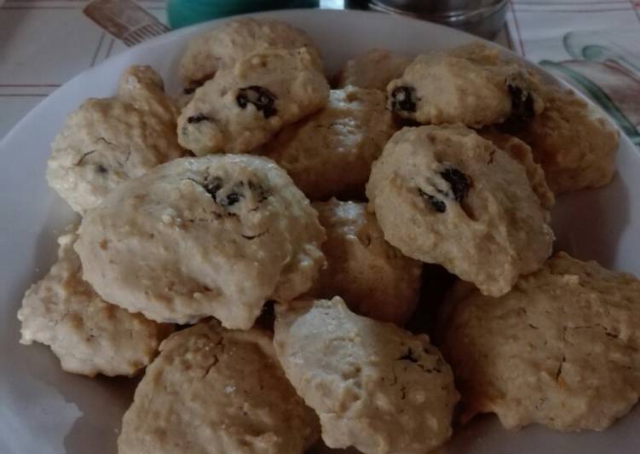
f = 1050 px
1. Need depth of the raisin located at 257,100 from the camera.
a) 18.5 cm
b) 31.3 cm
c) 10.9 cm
b
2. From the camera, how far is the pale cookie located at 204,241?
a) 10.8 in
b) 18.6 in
a
